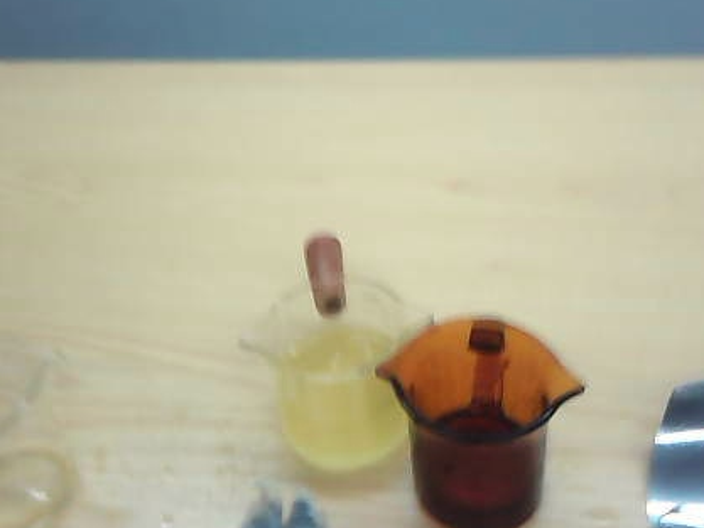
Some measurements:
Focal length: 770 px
What's the depth of point x=684, y=344 in this frame?
(A) 0.36 m (B) 0.52 m

A

Determine whether point x=97, y=510 is positioned at a distance of less than 0.2 m from the camera.
(A) No (B) Yes

A

How far away does point x=216, y=225 sit from the point where this was shot?
(A) 1.16 m (B) 1.80 m (C) 0.48 m (D) 0.75 m

C

What's the camera depth reading for point x=426, y=400?
(A) 0.17 m (B) 0.30 m (C) 0.54 m

B

